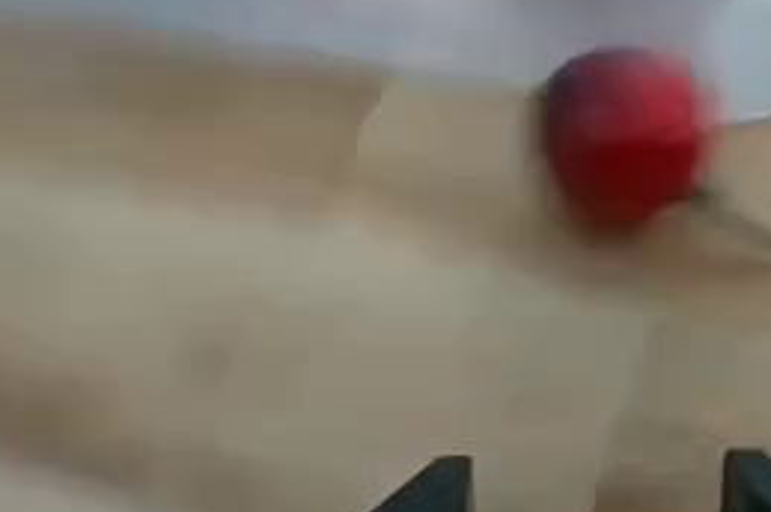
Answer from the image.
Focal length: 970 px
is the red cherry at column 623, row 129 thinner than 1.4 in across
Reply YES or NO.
YES
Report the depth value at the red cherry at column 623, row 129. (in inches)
5.0
